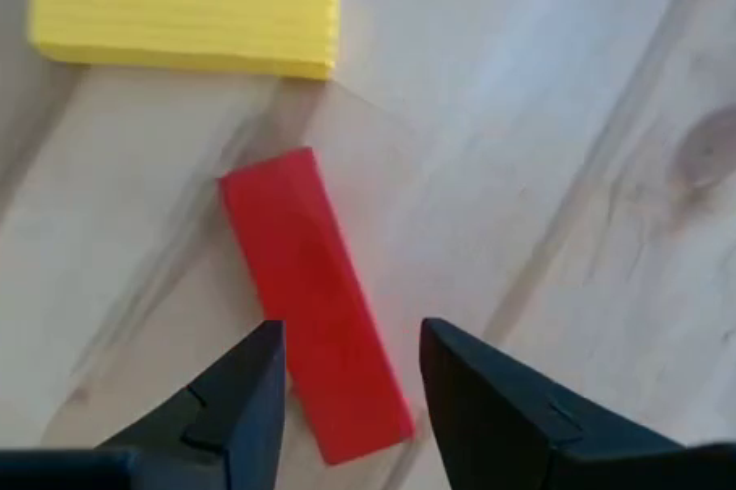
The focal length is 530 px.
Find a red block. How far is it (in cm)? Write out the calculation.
Pixel: (275, 198)
Edge pixels: (262, 162), (370, 452)
Apparent span = √((370 - 262)² + (452 - 162)²) = 309 px
Real span ≈ 8.0 cm
Distance from the camera = focal length · real span / apparent span = 530 · 8.0 / 309 = 13.7 cm
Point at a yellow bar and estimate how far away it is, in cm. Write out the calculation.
Pixel: (181, 13)
Edge pixels: (30, 5), (337, 22)
Apparent span = √((337 - 30)² + (22 - 5)²) = 307 px
Real span ≈ 7.5 cm
Distance from the camera = focal length · real span / apparent span = 530 · 7.5 / 307 = 12.9 cm
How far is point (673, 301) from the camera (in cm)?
14.7
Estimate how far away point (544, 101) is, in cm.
14.4
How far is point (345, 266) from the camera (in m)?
0.13
